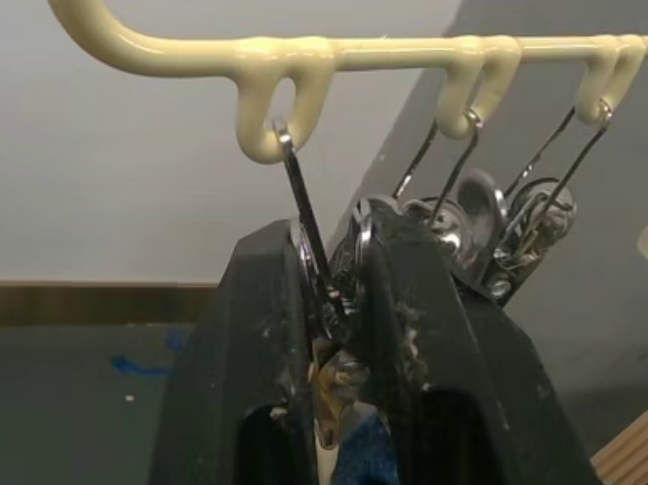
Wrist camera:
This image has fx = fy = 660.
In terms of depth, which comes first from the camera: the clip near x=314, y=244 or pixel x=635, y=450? The clip near x=314, y=244.
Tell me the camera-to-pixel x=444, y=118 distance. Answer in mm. 123 mm.
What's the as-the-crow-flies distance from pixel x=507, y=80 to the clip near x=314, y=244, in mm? 52 mm.
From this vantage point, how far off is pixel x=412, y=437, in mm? 68 mm.
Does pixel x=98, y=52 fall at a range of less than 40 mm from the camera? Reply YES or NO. NO.
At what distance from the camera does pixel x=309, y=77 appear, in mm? 95 mm.
